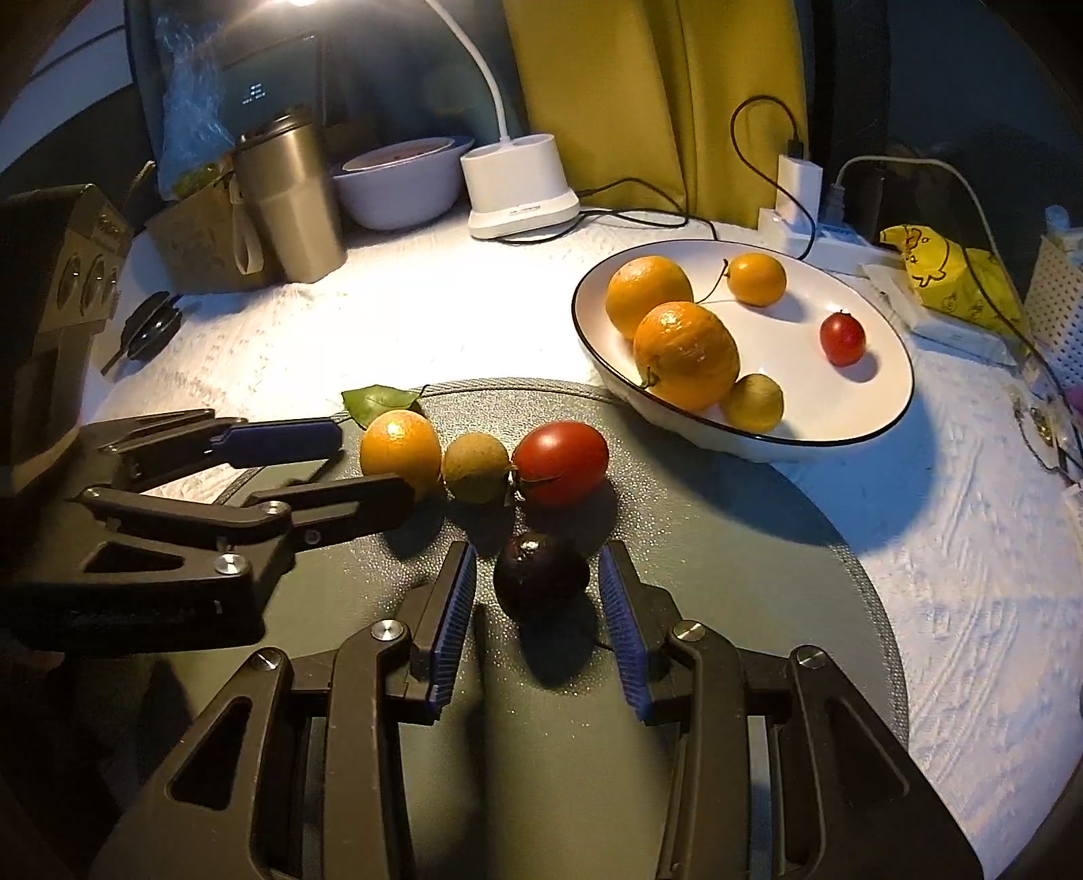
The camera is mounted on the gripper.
width of the dark fruit seen at 539,573 in scene (centimeters): 3
the tomato seen at 562,459 observed depth (centimeters): 13
the biggest orange seen at 686,353 or the dark fruit seen at 539,573 farther away: biggest orange
3D distance between the white plate seen at 836,407 and the tomato seen at 562,459 (centimeters): 14
width across the tomato seen at 562,459 (centimeters): 3
